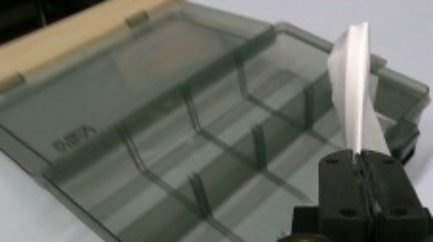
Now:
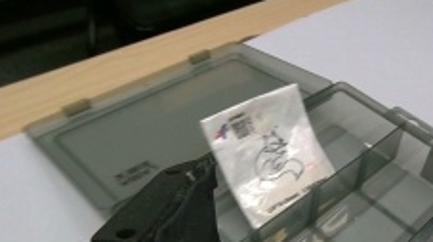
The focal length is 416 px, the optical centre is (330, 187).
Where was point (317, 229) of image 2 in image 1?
[269, 173]
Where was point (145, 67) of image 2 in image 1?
[86, 39]
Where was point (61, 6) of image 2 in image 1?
[14, 2]
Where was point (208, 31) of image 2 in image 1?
out of view
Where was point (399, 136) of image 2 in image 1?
hidden
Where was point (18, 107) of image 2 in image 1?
out of view
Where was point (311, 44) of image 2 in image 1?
out of view
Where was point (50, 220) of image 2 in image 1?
out of view
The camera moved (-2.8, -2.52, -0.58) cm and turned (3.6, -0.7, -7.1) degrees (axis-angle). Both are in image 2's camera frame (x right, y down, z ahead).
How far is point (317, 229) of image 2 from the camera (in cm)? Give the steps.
Match in image 1: (269, 173)
Lens distortion: small
Corrected for the turn = (269, 173) rotated by (-3.6, 0.7, 7.1) degrees = (275, 192)
Shift in x = 275 - 317 = -42 px
Pixels from centre = 275 - 330 = -55 px
Depth = (focal length × move right - pixels from centre × move ahead) / shift = (416 × (-2.8) - (-55) × (-0.58)) / (-42) = (-1164.8 - 31.9) / (-42) = -1196.7 / (-42) = 28.5 cm
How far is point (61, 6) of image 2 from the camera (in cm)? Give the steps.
Match in image 1: (14, 2)
Lens distortion: small
Corrected for the turn = (14, 2) rotated by (-3.6, 0.7, 7.1) degrees = (53, -2)
Shift in x = 53 - 61 = -8 px, too small to triangulate
Depth by eye ≈ 159.9 cm
